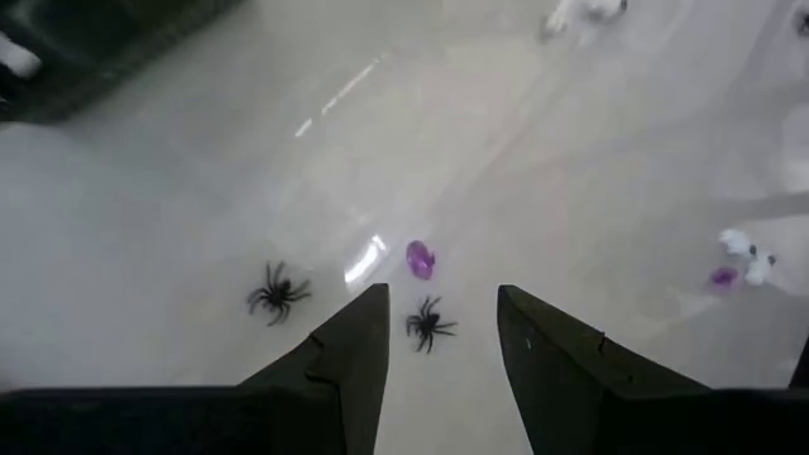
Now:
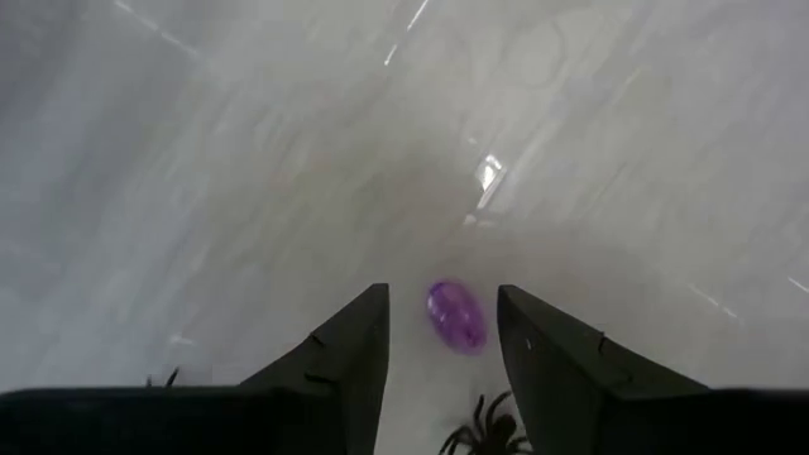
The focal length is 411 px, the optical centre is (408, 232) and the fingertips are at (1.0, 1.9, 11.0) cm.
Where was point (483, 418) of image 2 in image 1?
[425, 311]
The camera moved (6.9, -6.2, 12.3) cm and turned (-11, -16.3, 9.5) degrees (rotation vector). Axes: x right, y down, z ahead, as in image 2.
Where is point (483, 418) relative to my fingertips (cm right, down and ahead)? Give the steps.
Match in image 1: (425, 311)
Lens distortion: small
With the camera's turn undone = (425, 311) rotated by (11, 16.3, -9.5) degrees = (552, 219)
Disparity in y = 219 − 418 = -199 px
Pixels from centre = 219 − 232 = -13 px
Depth = (focal length × move down − pixels from centre × move ahead) / disparity = (411 × (-6.2) − (-13) × 12.3) / (-199) = (-2548.2 − (-159.9)) / (-199) = -2388.3 / (-199) = 12.0 cm
Right of the camera = (x − centre x) × depth / focal length = (483 − 408) × 12.0 / 411 = 2.2 cm
Down from the camera = (y − centre y) × depth / focal length = (418 − 232) × 12.0 / 411 = 5.4 cm
Offset = (right, down, depth) − fingertips = (2.2, 5.4, 12.0) − (1.0, 1.9, 11.0) = (1.2, 3.5, 1.0) cm
If I closed now, would that point be between the fingertips? no
